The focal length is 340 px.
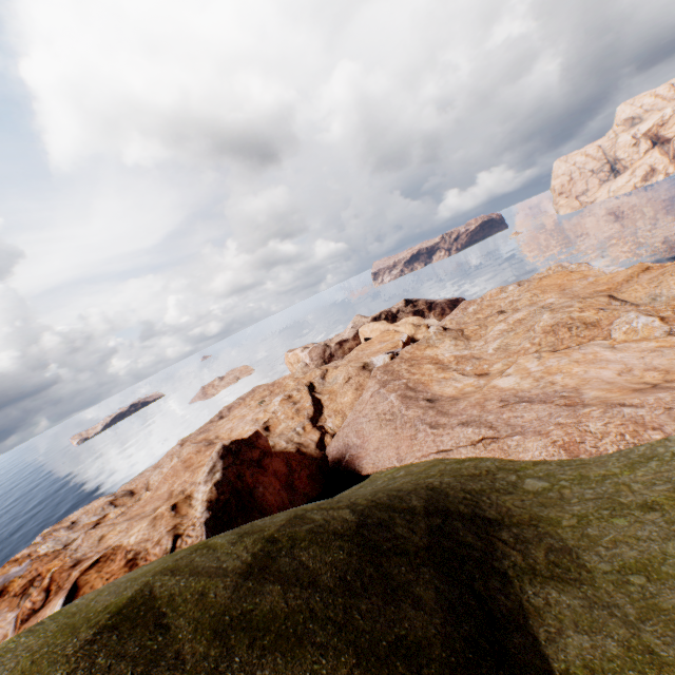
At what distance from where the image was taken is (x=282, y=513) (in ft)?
46.0

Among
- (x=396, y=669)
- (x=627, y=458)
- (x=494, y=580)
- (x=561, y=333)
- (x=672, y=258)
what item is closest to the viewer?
(x=396, y=669)

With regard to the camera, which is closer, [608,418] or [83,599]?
[83,599]

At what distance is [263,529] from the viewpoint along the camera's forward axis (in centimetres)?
1109

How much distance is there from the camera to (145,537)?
17922 mm

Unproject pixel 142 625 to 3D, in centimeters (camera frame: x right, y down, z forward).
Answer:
(-419, 621, 727)

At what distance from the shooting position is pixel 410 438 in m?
28.9

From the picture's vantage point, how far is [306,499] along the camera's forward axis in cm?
2766

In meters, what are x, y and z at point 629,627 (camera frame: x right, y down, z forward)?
(7.11, 7.06, 8.23)

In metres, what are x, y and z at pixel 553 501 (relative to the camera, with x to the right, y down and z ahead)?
(9.42, 7.16, 14.74)

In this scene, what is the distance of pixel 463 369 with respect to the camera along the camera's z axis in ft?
122

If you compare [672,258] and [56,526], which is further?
[672,258]

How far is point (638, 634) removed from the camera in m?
8.02

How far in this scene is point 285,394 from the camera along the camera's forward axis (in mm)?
54219

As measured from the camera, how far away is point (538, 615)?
8.82m

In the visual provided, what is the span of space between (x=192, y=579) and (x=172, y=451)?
4662 cm

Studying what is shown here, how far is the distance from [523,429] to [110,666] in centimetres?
2236

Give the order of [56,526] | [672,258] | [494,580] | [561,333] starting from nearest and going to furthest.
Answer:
1. [494,580]
2. [561,333]
3. [56,526]
4. [672,258]

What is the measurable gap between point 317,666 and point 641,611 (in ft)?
27.4

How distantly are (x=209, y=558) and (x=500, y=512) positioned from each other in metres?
11.3

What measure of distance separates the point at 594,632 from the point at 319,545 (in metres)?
7.13

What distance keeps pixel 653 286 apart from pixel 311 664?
4231 cm

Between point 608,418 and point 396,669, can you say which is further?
point 608,418
